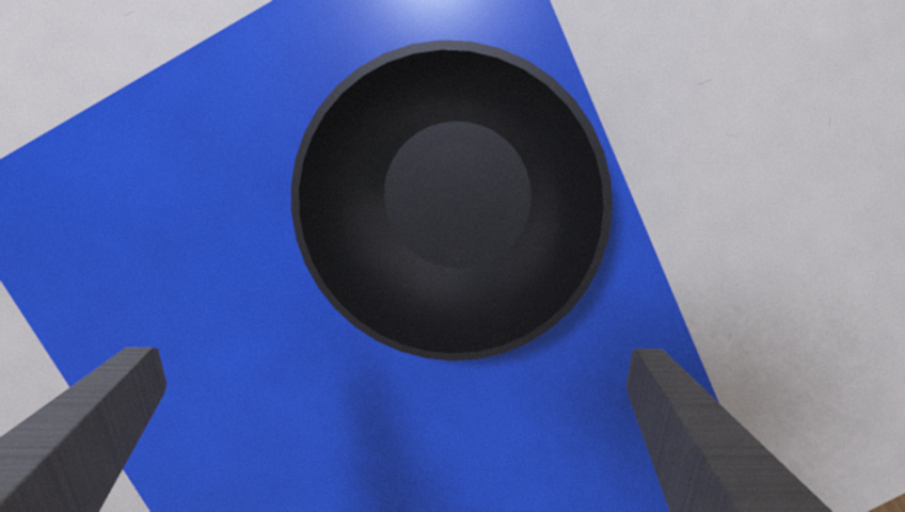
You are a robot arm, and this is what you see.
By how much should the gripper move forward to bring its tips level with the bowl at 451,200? approximately 11.6 cm
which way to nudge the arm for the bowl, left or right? right
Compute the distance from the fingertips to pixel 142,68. approximately 19.0 cm
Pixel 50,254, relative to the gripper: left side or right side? left
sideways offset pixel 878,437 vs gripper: right by 19.2 cm
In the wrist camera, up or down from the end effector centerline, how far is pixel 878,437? down by 9.8 cm
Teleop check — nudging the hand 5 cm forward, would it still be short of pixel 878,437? yep
